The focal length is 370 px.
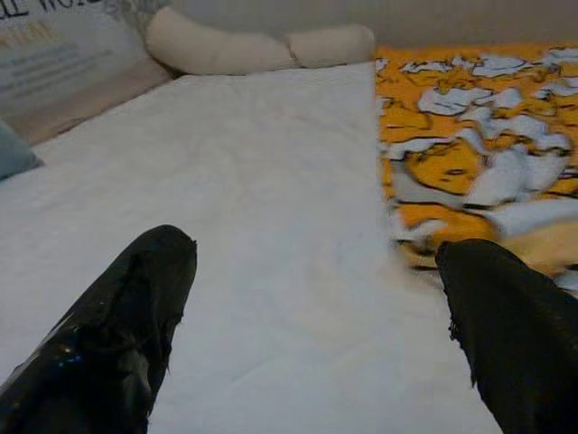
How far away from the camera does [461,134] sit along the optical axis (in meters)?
0.561

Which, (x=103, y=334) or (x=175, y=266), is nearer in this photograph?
(x=103, y=334)

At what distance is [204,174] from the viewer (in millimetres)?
601

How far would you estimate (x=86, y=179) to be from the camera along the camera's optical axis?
0.633 metres

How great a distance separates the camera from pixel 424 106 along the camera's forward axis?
724 mm

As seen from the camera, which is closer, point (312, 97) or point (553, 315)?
point (553, 315)

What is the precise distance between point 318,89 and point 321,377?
0.773 metres

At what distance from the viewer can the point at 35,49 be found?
2.862 ft

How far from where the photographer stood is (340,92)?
2.878 feet

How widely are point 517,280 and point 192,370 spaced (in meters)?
0.291

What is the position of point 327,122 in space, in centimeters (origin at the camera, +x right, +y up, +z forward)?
(8.1, 18.5, 72.8)

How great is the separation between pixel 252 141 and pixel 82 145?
38.5 cm

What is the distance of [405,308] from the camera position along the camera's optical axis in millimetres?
326

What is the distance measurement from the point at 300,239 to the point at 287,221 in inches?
1.62

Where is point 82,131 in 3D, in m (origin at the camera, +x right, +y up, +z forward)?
(-0.479, 0.199, 0.865)

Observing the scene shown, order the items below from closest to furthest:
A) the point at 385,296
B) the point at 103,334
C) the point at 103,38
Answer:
1. the point at 103,334
2. the point at 385,296
3. the point at 103,38

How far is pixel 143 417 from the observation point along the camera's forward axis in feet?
0.225

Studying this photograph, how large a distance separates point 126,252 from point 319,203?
41.2 cm

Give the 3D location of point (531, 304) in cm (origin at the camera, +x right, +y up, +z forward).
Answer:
(4.5, -1.6, 6.8)

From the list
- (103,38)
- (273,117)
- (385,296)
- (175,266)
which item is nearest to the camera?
(175,266)

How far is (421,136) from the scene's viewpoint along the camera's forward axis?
60.0cm

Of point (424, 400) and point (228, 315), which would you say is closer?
point (424, 400)

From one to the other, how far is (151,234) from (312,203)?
0.401m
